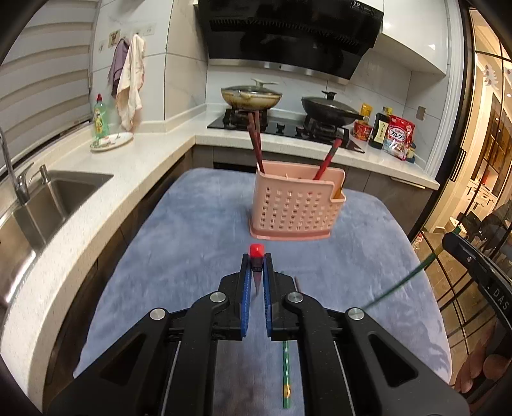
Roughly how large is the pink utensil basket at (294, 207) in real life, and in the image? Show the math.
Real span ≈ 16.1 cm
Edge pixels: (294, 240), (303, 164)
Span in pixels = sqrt((303 - 294)^2 + (240 - 164)^2) = 77 px
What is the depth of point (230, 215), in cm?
45.5
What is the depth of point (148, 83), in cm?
60.8
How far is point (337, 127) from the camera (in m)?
0.958
